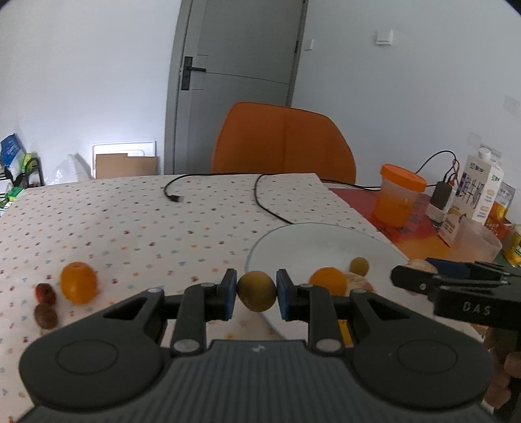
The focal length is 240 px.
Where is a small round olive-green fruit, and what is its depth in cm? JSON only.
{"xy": [256, 291], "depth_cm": 13.2}
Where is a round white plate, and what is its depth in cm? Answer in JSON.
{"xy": [313, 238], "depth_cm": 30.0}
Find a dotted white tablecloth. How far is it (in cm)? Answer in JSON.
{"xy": [130, 221], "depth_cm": 31.2}
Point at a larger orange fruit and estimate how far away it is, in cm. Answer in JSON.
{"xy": [79, 282], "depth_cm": 17.1}
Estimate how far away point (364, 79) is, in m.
0.96
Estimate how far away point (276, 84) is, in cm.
153.4
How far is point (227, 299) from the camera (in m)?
0.10
